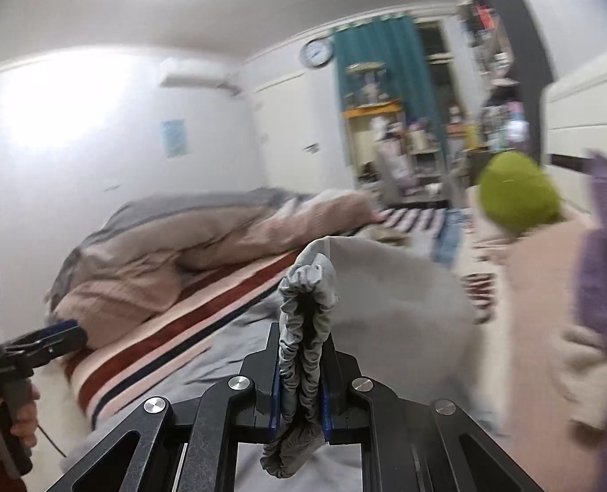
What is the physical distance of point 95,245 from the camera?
554 millimetres

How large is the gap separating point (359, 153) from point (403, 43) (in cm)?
146.1

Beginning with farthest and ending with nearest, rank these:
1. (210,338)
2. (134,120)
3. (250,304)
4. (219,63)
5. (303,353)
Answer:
(219,63) → (134,120) → (250,304) → (210,338) → (303,353)

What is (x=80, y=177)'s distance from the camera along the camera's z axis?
1.71 m

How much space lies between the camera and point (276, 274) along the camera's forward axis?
0.79 meters

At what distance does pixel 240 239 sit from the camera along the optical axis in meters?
0.89

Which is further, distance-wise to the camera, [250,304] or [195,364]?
[250,304]

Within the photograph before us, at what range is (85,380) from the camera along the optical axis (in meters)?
0.38

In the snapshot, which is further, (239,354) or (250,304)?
(250,304)

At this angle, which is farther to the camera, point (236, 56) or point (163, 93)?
point (236, 56)

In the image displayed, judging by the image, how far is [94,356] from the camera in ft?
1.48

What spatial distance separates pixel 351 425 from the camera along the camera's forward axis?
6.3 cm

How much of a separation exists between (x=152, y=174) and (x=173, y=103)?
2.890 feet

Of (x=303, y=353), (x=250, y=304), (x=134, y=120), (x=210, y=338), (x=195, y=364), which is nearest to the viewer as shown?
(x=303, y=353)

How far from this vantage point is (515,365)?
0.876 feet

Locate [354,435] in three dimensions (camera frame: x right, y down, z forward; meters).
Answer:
(0.015, 0.053, 0.062)

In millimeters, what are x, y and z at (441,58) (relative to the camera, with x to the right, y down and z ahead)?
(1541, -2119, 2205)

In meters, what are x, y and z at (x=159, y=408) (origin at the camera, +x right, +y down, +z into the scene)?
(-0.041, 0.046, 0.059)

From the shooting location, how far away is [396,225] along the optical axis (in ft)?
3.53

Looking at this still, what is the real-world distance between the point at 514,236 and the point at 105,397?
1.08 m

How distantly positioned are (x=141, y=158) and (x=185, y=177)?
57.7cm

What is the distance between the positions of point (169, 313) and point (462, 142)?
300.4 cm

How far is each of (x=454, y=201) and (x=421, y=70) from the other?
147.0 cm
